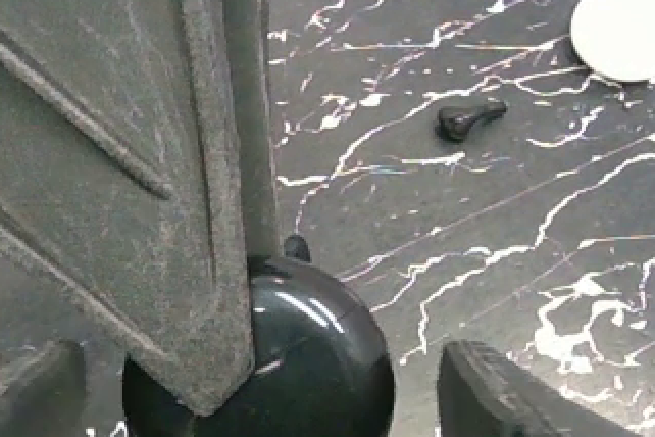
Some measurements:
If the glossy black puck located at column 264, row 415 were put where the white round puck located at column 627, row 29 is and the white round puck located at column 627, row 29 where the glossy black puck located at column 264, row 415 is, would the white round puck located at column 627, row 29 be moving toward the camera?

Yes

If the white round puck located at column 627, row 29 were mistakenly moved to exactly where the glossy black puck located at column 264, row 415 is, would it shift to the right or left?

Left

In a depth visualization where nearer surfaces are drawn brighter, which would appear brighter, the white round puck located at column 627, row 29 or the glossy black puck located at column 264, row 415?

The glossy black puck

If the white round puck located at column 627, row 29 were shoved to the right across the picture, would it head toward the middle or the edge?

The edge

